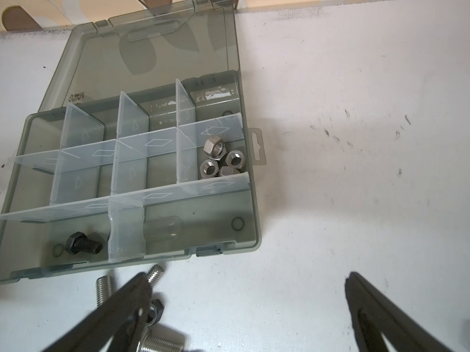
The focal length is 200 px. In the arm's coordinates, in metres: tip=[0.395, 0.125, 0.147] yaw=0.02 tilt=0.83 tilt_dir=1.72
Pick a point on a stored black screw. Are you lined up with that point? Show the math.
Stored black screw: pixel (82, 243)
Spot straight below the gripper: (260, 268)
Gap right in the picture: about -0.221 m
Gap up in the picture: about 0.023 m
Picture right, in the arm's axes = (cos(yaw), sin(yaw)) = (cos(0.02), sin(0.02)) = (1.000, 0.020)
Picture up, in the arm's axes = (-sin(yaw), cos(yaw)) = (-0.020, 1.000)
Move = gap right * picture right + gap up * picture up = -0.221 * (1.000, 0.020) + 0.023 * (-0.020, 1.000) = (-0.221, 0.019) m
Goal = tip + move = (0.395, 0.125) + (-0.221, 0.019) = (0.174, 0.144) m
Distance to move = sqrt((-0.221)^2 + 0.019^2) = 0.222 m
Lined up (within 0.02 m)? 0.222 >= 0.02, so no
